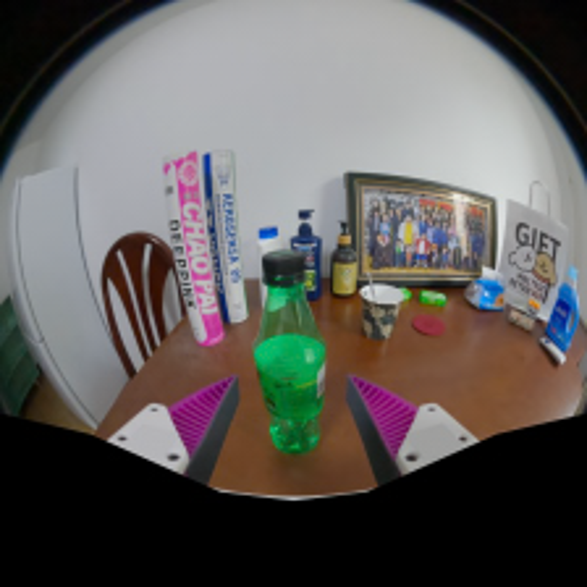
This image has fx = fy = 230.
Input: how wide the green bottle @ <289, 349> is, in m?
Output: About 0.054 metres.
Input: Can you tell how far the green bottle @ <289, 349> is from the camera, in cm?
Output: Estimated at 16.8 centimetres.
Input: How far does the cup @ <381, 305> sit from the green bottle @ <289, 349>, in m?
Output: 0.295 metres or so.
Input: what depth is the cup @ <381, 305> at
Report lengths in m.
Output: It's 0.410 metres away.
